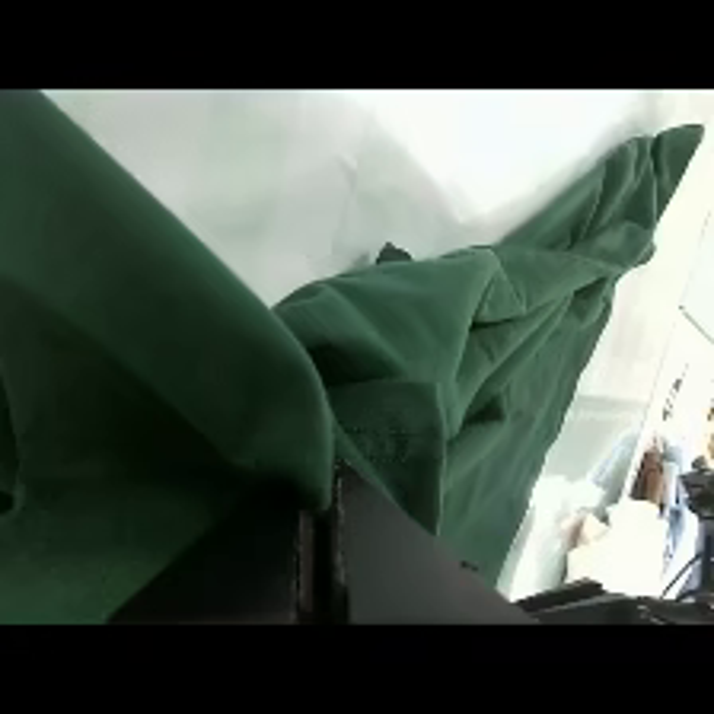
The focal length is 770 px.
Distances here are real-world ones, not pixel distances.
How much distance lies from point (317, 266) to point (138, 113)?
9.9 cm

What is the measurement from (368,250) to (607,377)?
0.404 m

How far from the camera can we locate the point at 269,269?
0.265m

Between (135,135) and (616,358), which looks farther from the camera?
(616,358)

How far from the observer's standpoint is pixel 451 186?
35.0 centimetres

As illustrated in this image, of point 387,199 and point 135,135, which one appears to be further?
point 387,199

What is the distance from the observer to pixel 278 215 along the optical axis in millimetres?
262

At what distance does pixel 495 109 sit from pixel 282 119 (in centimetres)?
15.4

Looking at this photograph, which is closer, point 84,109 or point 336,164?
point 84,109

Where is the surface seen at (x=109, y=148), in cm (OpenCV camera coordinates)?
(-5.8, -5.8, 20.1)

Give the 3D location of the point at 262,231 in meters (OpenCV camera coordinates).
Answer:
(-0.023, -0.046, 0.257)

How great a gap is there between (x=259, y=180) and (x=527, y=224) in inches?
8.85

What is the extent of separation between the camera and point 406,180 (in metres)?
0.319

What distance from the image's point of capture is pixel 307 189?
0.270m

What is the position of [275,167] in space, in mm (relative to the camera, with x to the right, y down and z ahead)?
(-19, -67, 253)

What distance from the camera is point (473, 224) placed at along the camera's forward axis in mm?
378

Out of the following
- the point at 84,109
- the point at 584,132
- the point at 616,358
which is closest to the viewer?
the point at 84,109

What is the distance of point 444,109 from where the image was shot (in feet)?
1.075

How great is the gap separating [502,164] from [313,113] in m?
0.154

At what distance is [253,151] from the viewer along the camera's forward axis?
243 millimetres

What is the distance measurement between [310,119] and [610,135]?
1.012ft

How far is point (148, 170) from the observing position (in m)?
0.213

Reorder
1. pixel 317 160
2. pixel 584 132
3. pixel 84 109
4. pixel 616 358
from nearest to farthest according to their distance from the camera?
pixel 84 109
pixel 317 160
pixel 584 132
pixel 616 358
